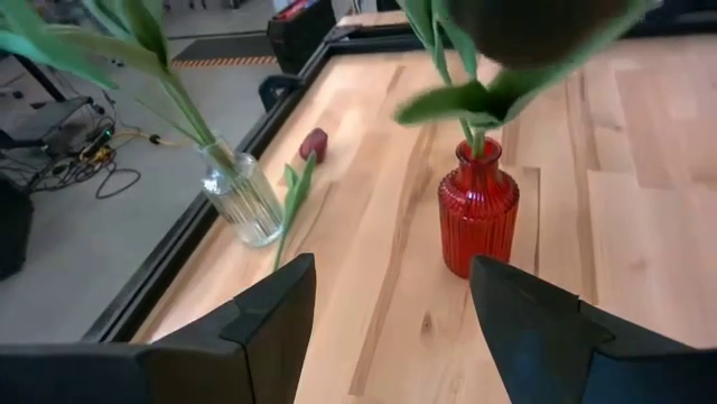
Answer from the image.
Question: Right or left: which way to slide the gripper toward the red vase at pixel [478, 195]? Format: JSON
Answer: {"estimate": "right"}

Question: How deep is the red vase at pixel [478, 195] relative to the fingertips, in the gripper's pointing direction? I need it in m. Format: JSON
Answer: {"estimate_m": 0.145}

